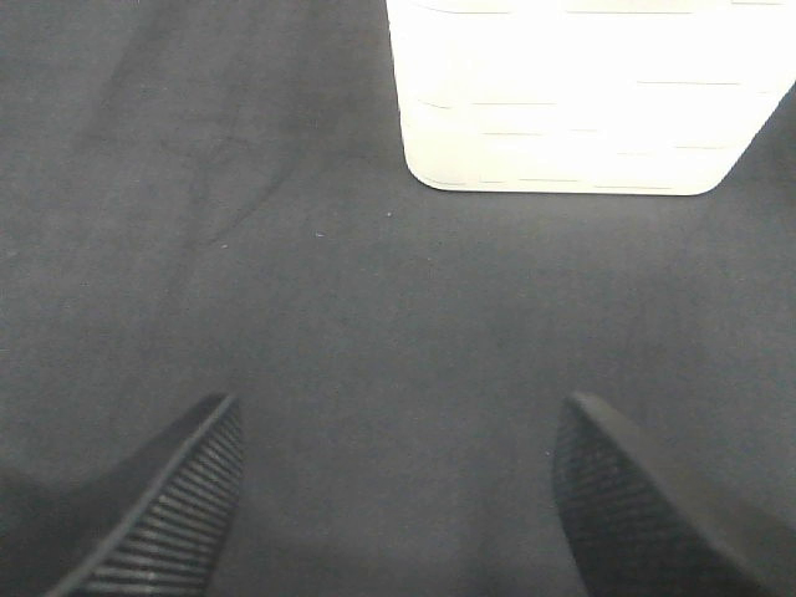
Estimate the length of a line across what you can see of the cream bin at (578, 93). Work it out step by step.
Physical size ≈ 21.0 cm
Edge pixels: (397, 97), (782, 97)
Size in pixels = 782 - 397 = 385 px
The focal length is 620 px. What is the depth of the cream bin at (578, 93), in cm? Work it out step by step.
Distance = focal length * physical size / size in pixels = 620 * 21.0 / 385 = 33.8 cm
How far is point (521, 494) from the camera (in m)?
0.316
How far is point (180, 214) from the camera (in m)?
0.422
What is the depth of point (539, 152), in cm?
38.6
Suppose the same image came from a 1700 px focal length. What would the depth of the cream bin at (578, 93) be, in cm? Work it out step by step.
Distance = focal length * physical size / size in pixels = 1700 * 21.0 / 385 = 92.7 cm
